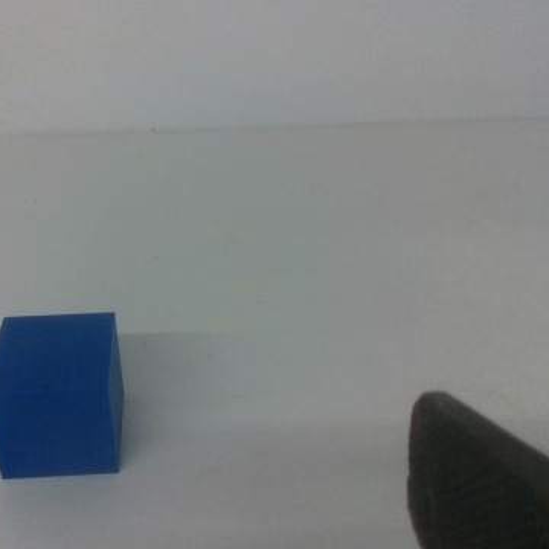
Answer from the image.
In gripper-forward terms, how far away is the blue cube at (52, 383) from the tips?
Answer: Something like 0.136 m.
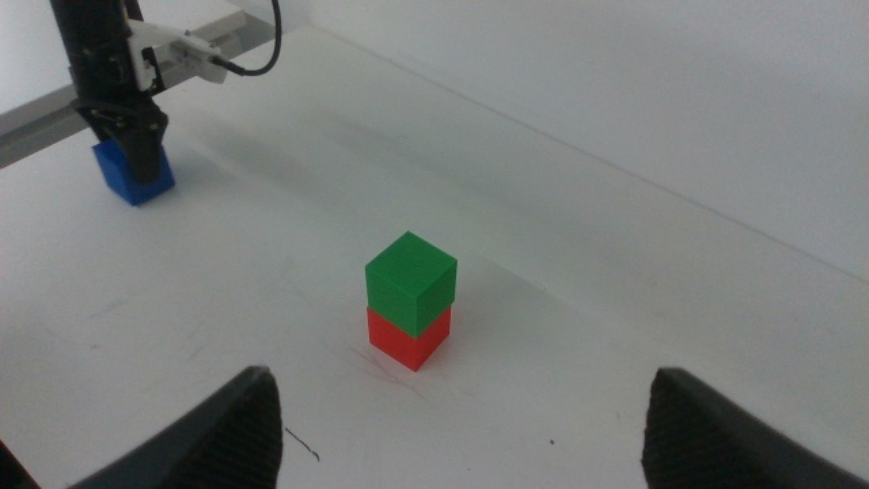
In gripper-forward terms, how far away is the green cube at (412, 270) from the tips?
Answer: Something like 0.317 m.
